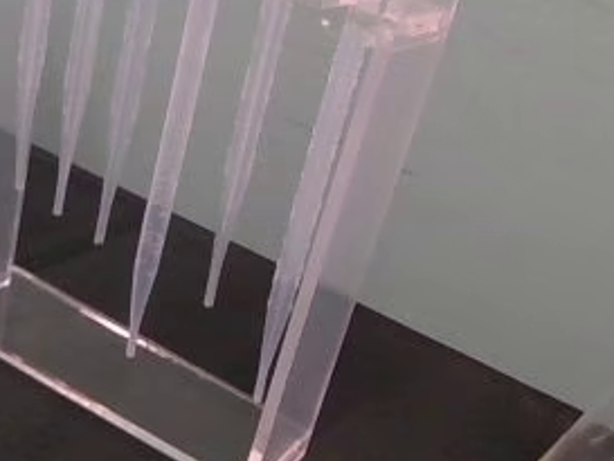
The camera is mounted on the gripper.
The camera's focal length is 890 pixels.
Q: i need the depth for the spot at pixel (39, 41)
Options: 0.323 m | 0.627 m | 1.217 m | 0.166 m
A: 0.323 m
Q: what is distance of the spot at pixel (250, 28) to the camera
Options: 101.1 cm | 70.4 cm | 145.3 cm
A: 70.4 cm
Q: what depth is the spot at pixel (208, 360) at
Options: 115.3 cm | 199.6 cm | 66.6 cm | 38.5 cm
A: 38.5 cm
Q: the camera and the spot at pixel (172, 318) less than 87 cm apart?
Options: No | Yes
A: Yes
